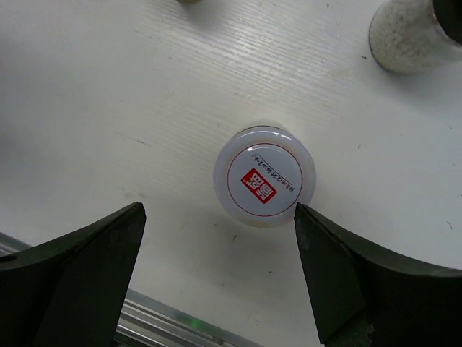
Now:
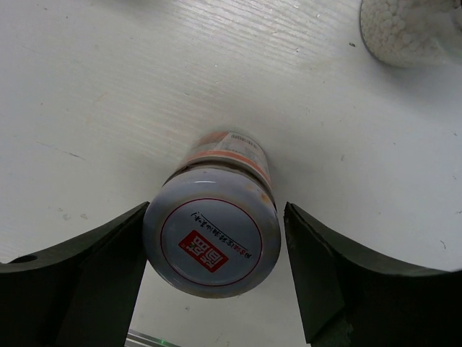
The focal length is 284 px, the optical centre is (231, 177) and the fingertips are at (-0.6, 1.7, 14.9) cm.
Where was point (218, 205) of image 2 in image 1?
[272, 149]
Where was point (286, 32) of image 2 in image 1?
[314, 48]
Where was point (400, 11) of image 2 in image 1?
[398, 29]
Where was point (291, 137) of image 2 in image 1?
[317, 129]
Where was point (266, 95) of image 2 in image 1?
[297, 95]
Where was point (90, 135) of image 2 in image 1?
[156, 126]
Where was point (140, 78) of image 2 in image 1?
[200, 82]
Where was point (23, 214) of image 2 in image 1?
[92, 193]
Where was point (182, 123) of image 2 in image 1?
[230, 117]
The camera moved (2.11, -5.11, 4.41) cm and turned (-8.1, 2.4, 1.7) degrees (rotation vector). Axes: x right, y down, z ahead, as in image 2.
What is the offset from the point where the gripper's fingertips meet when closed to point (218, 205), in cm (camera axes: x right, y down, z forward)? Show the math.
Same point in image 1: (272, 149)
Lens distortion: small
Corrected for the turn = (272, 149) rotated by (8.1, -2.4, -1.7) degrees = (259, 107)
Parallax in y = 107 - 205 = -98 px
Pixels from centre = 107 - 177 = -70 px
Depth = (focal length * move down - pixels from centre * move ahead) / parallax = (284 * (-5.11) - (-70) * 4.41) / (-98) = (-1451.24 - (-308.7)) / (-98) = -1142.54 / (-98) = 11.7 cm
Right of the camera = (x - centre x) * depth / focal length = (218 - 231) * 11.7 / 284 = -0.5 cm
Down from the camera = (y - centre y) * depth / focal length = (205 - 177) * 11.7 / 284 = 1.2 cm
Offset = (right, down, depth) - fingertips = (-0.5, 1.2, 11.7) - (-0.6, 1.7, 14.9) = (0.1, -0.5, -3.2) cm
Between the fingers? no
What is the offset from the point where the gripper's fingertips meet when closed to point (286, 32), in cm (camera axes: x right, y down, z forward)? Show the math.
Same point in image 1: (314, 48)
Lens distortion: small
Corrected for the turn = (314, 48) rotated by (8.1, -2.4, -1.7) degrees = (303, -5)
Parallax in y = -5 - 32 = -37 px
Pixels from centre = -5 - 177 = -182 px
Depth = (focal length * move down - pixels from centre * move ahead) / parallax = (284 * (-5.11) - (-182) * 4.41) / (-37) = (-1451.24 - (-802.62)) / (-37) = -648.62 / (-37) = 17.5 cm
Right of the camera = (x - centre x) * depth / focal length = (286 - 231) * 17.5 / 284 = 3.4 cm
Down from the camera = (y - centre y) * depth / focal length = (32 - 177) * 17.5 / 284 = -8.9 cm
Offset = (right, down, depth) - fingertips = (3.4, -8.9, 17.5) - (-0.6, 1.7, 14.9) = (4.0, -10.6, 2.6) cm
Between the fingers? no
